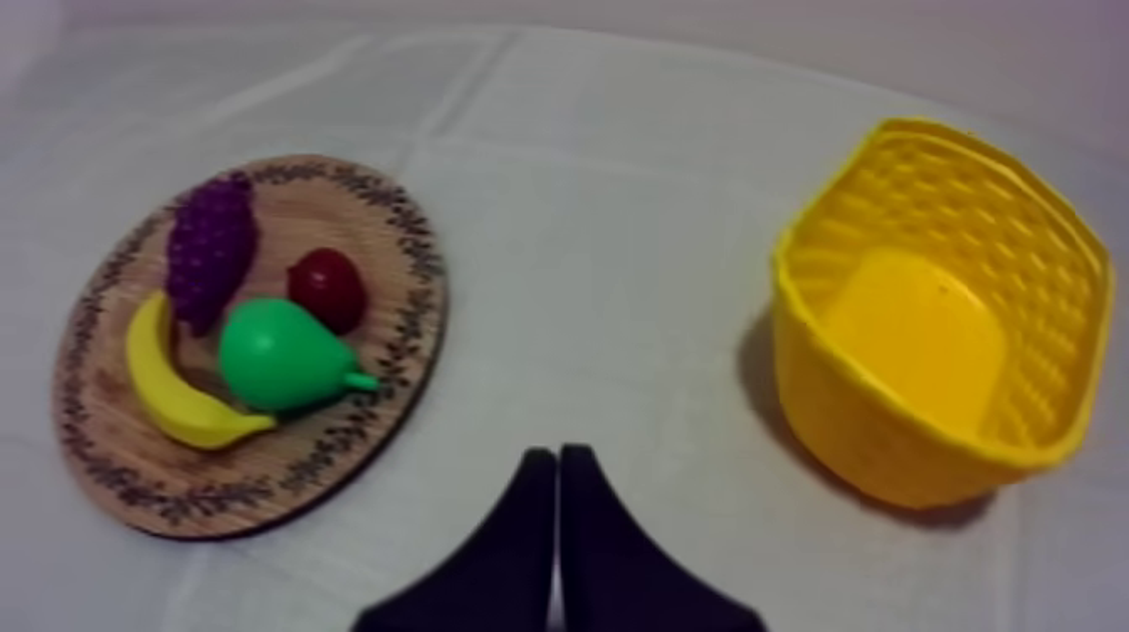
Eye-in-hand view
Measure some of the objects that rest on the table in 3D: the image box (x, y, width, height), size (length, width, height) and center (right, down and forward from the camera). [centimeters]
- yellow basket: [773, 119, 341, 389]; [23.1, 18.6, 10.7]; [22.0, -0.1, 33.7] cm

